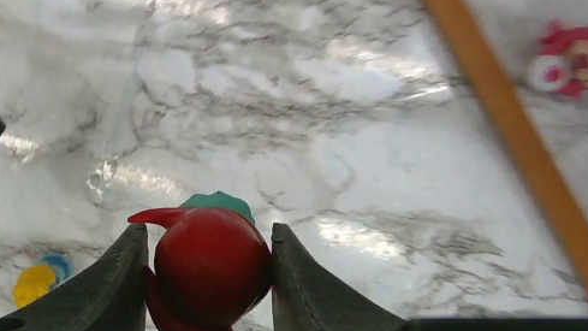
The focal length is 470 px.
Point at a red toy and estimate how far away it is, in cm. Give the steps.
Pixel: (574, 61)
Endpoints: (569, 95), (572, 29)
Size in pixels = sqrt((572 - 569)^2 + (95 - 29)^2) = 66 px
True size ≈ 3.8 cm
Depth = focal length * true size / size in pixels = 470 * 3.8 / 66 = 27.1 cm
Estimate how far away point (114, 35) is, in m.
0.327
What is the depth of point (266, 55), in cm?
32.4
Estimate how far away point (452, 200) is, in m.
0.338
